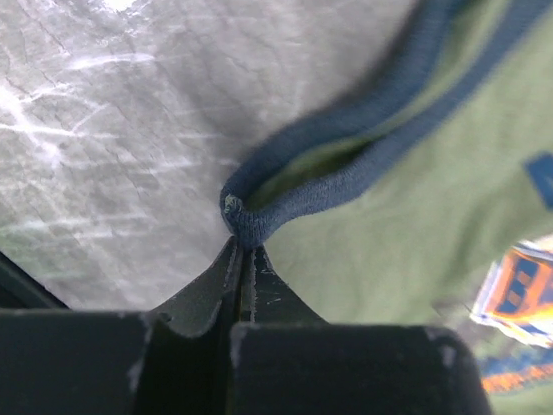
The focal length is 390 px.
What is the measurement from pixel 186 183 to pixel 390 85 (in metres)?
0.087

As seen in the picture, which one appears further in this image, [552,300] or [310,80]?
[552,300]

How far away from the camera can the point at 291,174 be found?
0.157m

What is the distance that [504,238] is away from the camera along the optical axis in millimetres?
192

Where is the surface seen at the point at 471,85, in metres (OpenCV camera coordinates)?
(0.073, -0.045, 0.146)

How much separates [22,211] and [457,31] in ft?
0.579

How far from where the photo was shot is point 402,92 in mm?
141

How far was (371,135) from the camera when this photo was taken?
15.2cm

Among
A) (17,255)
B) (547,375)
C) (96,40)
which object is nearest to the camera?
(96,40)

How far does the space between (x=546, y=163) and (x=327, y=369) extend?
7.19 inches

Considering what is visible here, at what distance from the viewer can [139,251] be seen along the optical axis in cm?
17.5

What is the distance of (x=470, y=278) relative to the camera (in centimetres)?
21.0

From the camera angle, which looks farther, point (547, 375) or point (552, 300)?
point (547, 375)

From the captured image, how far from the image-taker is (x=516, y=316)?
0.778 ft

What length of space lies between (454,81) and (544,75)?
3.8 cm

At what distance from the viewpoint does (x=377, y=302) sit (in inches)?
8.42

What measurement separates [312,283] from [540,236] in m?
0.114

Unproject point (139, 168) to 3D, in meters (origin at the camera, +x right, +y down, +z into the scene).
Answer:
(-0.054, -0.015, 0.151)

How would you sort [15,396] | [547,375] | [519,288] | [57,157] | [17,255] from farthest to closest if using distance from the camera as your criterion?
[547,375], [519,288], [17,255], [57,157], [15,396]

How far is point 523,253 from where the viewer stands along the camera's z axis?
20.4 centimetres

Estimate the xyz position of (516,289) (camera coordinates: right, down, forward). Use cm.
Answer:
(13.4, 4.6, 22.2)

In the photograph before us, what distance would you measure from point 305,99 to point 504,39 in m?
0.072

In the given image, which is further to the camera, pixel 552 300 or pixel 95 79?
pixel 552 300
